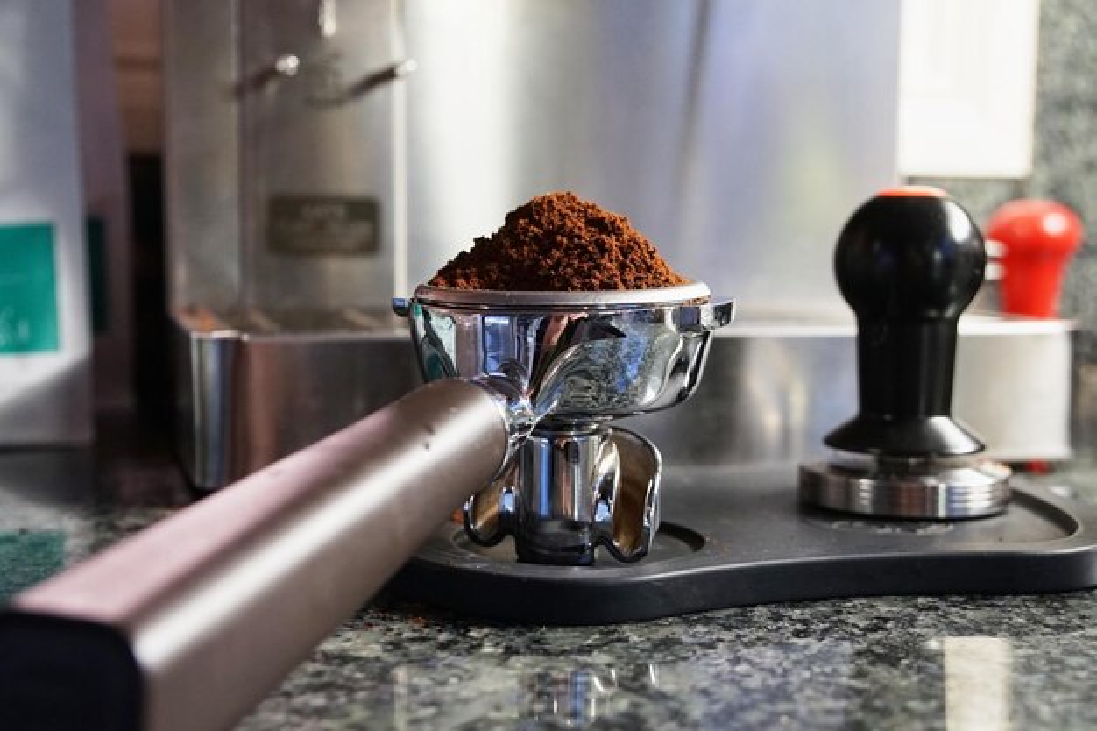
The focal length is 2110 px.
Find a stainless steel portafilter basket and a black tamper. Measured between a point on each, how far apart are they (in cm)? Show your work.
Stainless steel portafilter basket: pixel (570, 404), depth ≈ 47.9 cm
Black tamper: pixel (908, 367), depth ≈ 56.1 cm
Gap across the image ≈ 9.1 cm
Depth gap = 56.1 − 47.9 = 8.2 cm
Total distance = √(gap across the image² + depth gap²) = √(9.1² + 8.2²) = 12.2 cm
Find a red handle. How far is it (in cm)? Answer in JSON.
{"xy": [1034, 253], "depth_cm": 81.2}
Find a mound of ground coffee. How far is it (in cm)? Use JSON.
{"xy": [559, 253], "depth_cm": 48.3}
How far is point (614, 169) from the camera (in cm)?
74.8
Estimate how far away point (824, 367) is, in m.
0.654
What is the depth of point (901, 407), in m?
0.562
